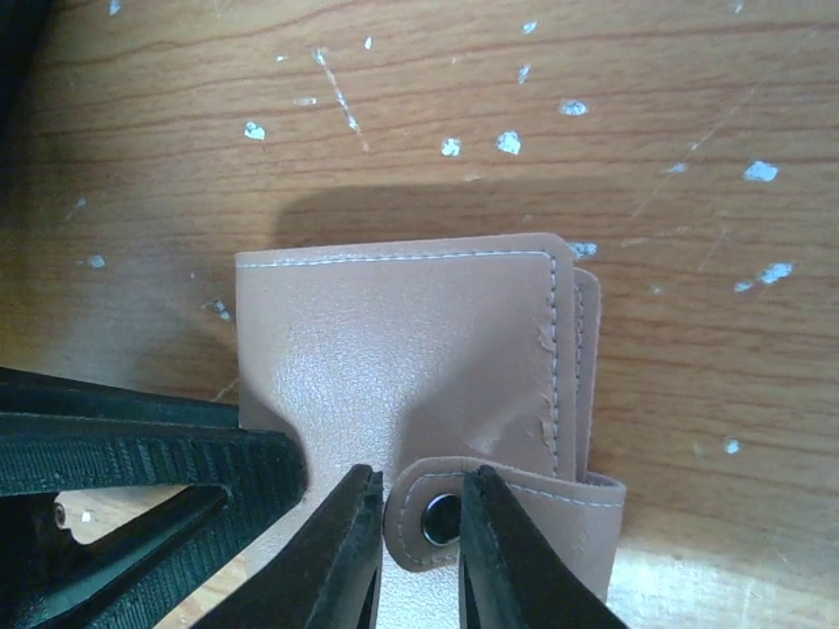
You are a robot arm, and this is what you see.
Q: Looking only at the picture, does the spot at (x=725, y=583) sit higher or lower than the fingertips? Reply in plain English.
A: In the picture, the spot at (x=725, y=583) appears lower than the fingertips.
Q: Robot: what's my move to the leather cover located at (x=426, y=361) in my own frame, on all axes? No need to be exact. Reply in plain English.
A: Should be 0 centimetres left, 2 centimetres up and 1 centimetre forward.
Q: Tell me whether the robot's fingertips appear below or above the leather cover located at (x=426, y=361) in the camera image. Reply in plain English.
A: The robot's fingertips appear below the leather cover located at (x=426, y=361) in the camera image.
